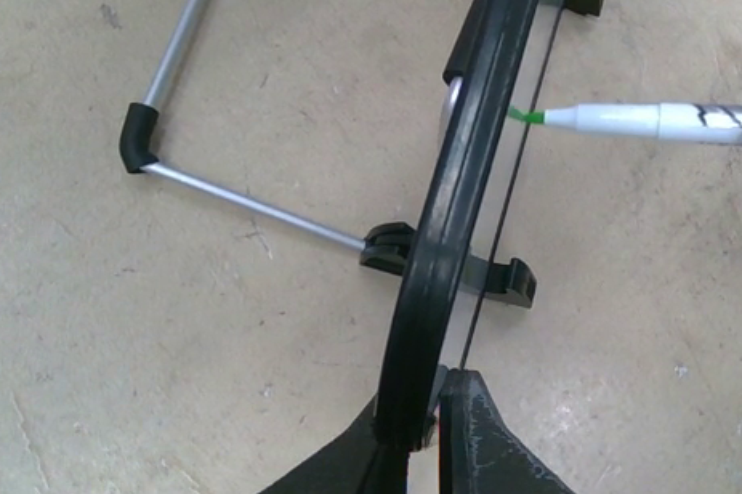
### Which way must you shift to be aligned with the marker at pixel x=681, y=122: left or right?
Right.

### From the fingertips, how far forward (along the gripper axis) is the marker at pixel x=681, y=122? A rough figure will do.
6 centimetres.

